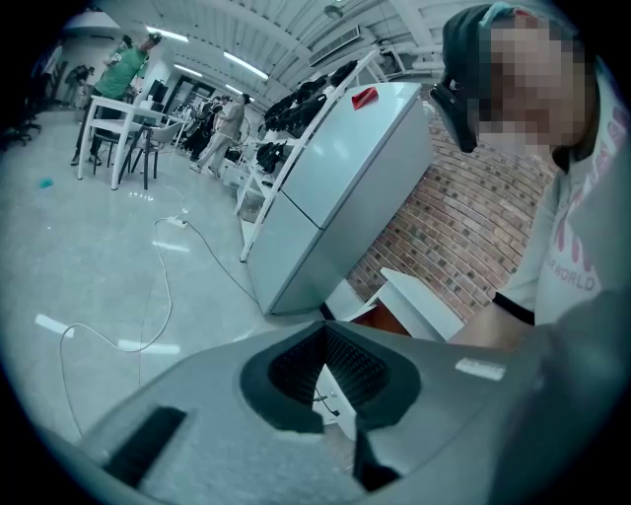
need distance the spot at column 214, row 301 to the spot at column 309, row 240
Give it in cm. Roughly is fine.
Taking depth into account, the spot at column 214, row 301 and the spot at column 309, row 240 are 68 cm apart.
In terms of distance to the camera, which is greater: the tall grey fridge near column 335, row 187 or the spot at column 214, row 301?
Between the tall grey fridge near column 335, row 187 and the spot at column 214, row 301, the one lying at greater depth is the spot at column 214, row 301.
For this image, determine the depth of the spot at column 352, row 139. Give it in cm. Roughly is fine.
The spot at column 352, row 139 lies at roughly 58 cm from the camera.
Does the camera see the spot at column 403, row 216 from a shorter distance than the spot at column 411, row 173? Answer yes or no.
No.
